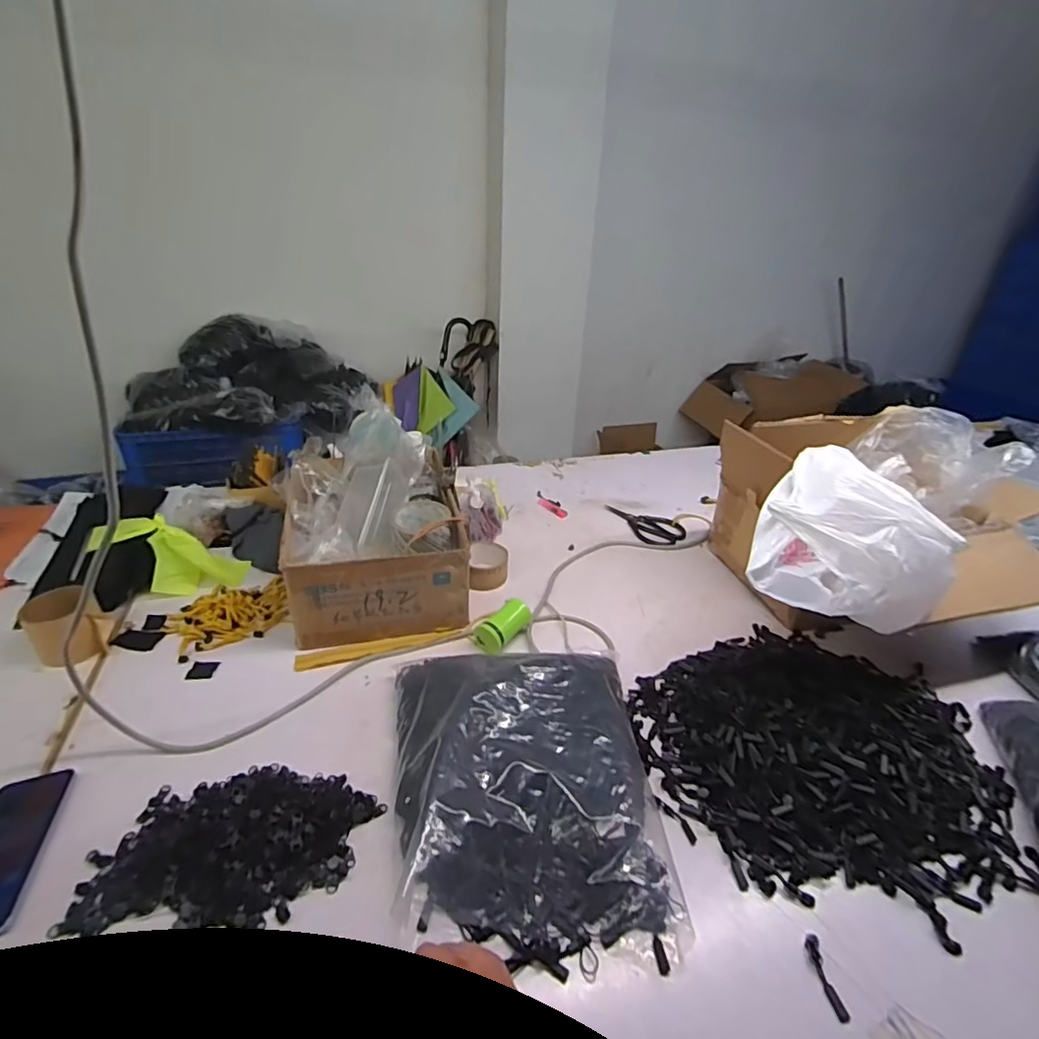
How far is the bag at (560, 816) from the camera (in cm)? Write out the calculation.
Endpoints: (562, 652), (562, 982)
Real span: about 35.8 cm
Span in the image = 982 - 652 = 330 px
Focal length: about 550 px
Depth = focal length * real span / span in the image = 550 * 35.8 / 330 = 59.7 cm
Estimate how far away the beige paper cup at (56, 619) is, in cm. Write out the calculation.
Endpoints: (36, 656), (111, 616)
Real span: about 11.6 cm
Span in the image = sqrt((111 - 36)^2 + (656 - 616)^2) = 85 px
Depth = focal length * real span / span in the image = 550 * 11.6 / 85 = 75.1 cm
